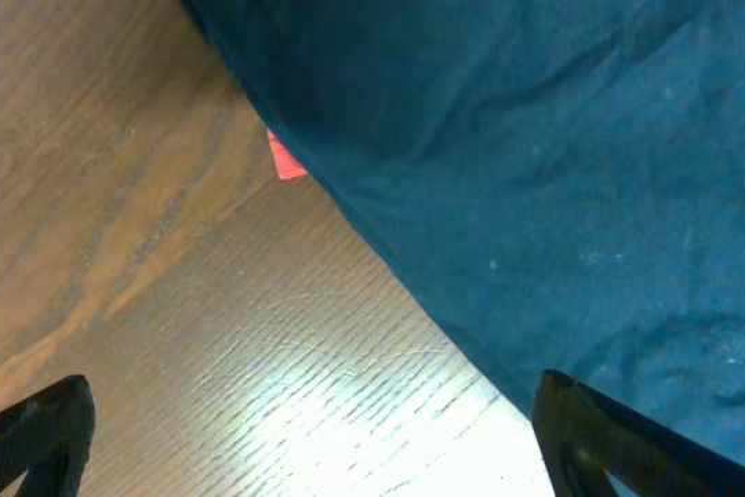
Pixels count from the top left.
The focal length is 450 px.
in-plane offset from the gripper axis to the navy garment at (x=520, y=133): 9.5 centimeters right, then 3.4 centimeters up
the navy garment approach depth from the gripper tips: 13.4 centimeters
